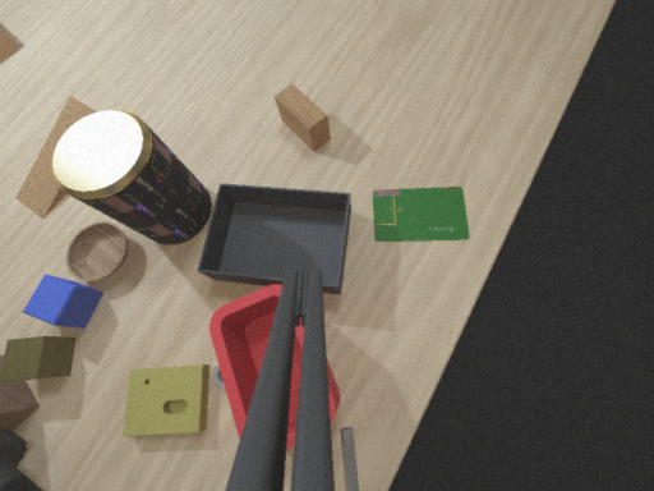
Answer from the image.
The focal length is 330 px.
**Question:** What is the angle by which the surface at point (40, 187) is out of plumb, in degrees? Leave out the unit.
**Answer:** 75

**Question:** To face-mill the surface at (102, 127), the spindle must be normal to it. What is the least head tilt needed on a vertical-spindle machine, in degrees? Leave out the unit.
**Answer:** 0

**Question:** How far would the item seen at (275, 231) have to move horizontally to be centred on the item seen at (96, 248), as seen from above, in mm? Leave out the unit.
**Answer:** 178

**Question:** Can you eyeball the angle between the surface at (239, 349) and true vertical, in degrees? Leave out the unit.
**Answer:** 0

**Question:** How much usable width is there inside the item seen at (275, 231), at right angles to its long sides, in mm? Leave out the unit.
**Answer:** 79

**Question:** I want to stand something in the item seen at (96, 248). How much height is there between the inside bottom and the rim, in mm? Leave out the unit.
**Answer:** 13

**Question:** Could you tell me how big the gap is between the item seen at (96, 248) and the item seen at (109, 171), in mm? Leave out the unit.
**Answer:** 13

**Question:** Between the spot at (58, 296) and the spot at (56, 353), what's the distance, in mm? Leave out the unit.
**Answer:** 50

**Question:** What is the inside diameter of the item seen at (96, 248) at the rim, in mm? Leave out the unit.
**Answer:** 55

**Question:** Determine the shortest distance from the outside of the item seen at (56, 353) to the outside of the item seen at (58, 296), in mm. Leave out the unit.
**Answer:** 10

